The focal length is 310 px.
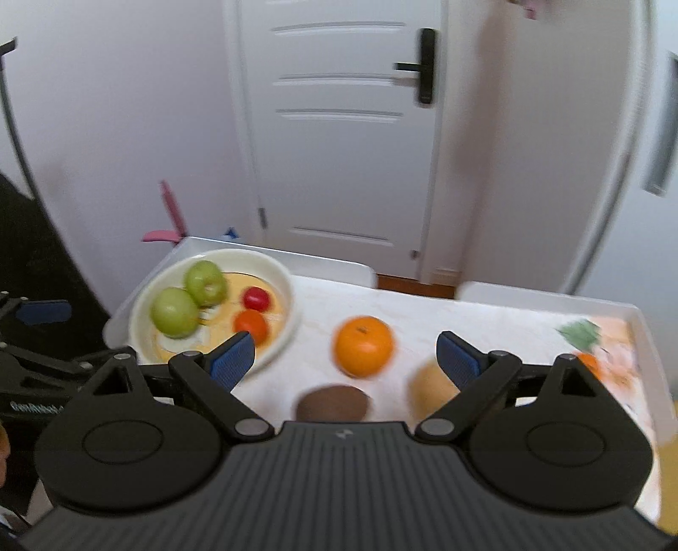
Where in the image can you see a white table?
[551,297]

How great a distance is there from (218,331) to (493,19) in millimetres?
1158

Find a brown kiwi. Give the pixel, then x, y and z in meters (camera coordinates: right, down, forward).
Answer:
(333,403), at (-0.007, 0.116, 0.239)

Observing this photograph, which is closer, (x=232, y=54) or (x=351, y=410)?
(x=351, y=410)

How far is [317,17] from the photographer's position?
881 millimetres

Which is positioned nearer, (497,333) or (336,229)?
(497,333)

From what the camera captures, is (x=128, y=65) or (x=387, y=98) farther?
(x=387, y=98)

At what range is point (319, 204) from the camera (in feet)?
4.532

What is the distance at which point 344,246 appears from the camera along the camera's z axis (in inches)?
58.73

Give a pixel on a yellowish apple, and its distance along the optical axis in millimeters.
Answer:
(430, 390), 230 millimeters

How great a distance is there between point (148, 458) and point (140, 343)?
1.009 ft

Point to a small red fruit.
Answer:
[257,298]

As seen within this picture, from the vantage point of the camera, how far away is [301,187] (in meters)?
1.349

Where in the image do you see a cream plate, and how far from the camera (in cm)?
[284,271], 36.9 cm

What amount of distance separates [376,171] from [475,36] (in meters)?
0.656

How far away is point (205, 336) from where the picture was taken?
1.066 ft

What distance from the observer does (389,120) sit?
1.070 m

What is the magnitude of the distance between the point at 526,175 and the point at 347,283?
52.1 cm

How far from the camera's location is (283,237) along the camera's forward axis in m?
1.558

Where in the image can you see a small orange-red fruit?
[250, 324]

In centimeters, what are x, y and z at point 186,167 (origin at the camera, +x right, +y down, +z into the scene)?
(-55.1, -32.9, 98.9)

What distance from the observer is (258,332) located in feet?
1.002

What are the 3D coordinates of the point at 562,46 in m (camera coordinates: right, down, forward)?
(0.386, -0.375, 0.354)
